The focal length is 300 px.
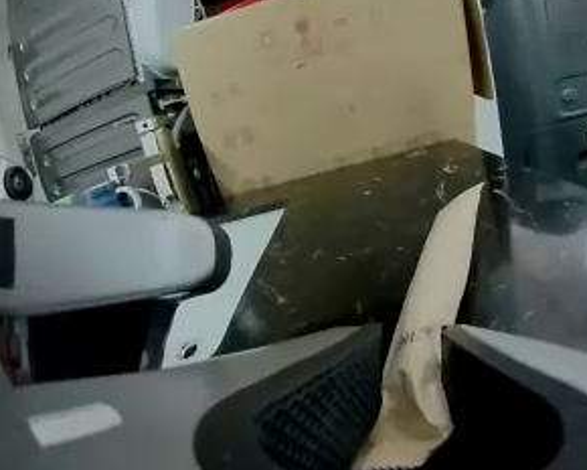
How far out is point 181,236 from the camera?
0.093 m

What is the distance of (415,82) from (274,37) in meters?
0.247

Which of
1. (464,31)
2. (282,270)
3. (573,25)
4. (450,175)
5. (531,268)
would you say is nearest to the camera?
(531,268)

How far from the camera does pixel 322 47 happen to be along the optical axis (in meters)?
0.436

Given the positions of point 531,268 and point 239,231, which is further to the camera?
point 239,231

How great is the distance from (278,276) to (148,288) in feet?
0.527

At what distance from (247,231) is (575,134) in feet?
3.143

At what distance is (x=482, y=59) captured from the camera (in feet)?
1.341

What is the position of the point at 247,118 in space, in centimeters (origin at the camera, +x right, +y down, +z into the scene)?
(-8.4, -19.2, 51.6)

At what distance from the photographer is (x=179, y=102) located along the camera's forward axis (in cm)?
87.7

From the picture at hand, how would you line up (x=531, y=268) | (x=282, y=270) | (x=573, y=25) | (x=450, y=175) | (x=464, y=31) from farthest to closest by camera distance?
1. (x=573, y=25)
2. (x=464, y=31)
3. (x=450, y=175)
4. (x=282, y=270)
5. (x=531, y=268)

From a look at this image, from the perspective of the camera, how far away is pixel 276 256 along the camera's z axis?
0.285m

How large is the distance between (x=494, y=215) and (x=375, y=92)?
1.131 ft

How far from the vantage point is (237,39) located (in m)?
0.451

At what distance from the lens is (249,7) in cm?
42.3

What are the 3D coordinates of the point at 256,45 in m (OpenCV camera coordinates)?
(-0.077, -0.293, 0.451)

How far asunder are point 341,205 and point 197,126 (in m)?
0.333

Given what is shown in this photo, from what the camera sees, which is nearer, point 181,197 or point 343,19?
point 343,19

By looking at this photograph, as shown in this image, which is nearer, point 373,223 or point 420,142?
point 373,223

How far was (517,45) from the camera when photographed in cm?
60.2

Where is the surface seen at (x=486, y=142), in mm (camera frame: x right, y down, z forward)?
(437, -208, 585)

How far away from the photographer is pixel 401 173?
38.3 cm

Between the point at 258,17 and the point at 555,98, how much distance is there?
2.710 feet
